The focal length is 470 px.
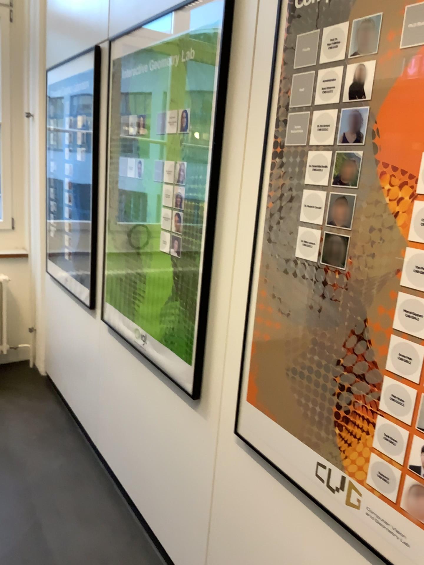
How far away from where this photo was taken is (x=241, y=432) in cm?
142

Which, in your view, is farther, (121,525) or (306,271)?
(121,525)

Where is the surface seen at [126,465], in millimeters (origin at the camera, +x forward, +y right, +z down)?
(2291, -412, 916)

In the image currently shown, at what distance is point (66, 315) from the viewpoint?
3.05 metres

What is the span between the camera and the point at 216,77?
1.42 meters

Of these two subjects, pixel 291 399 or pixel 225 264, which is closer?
pixel 291 399

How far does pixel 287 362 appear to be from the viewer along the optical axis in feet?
3.99

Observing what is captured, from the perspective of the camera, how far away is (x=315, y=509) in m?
1.18

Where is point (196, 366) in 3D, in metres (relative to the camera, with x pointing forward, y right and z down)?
(1.66, -0.05, 0.32)

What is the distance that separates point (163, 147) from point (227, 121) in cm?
40

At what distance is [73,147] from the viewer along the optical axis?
8.75 feet

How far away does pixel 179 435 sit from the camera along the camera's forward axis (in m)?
1.81

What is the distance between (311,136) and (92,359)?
1.95 meters

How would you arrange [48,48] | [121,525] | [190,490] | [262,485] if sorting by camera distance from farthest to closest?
[48,48] > [121,525] > [190,490] > [262,485]

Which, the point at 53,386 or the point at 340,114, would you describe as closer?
the point at 340,114

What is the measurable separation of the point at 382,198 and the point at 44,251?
115 inches

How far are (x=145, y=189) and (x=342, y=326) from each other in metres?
1.08

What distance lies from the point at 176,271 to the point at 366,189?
85 centimetres

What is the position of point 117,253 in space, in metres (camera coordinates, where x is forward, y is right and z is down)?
(2.20, -0.44, -0.10)

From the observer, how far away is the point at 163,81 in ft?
5.66

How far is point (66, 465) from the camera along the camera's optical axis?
2.54m

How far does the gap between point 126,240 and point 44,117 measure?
5.20 ft

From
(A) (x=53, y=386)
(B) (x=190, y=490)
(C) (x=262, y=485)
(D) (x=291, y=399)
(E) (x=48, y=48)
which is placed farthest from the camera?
(A) (x=53, y=386)
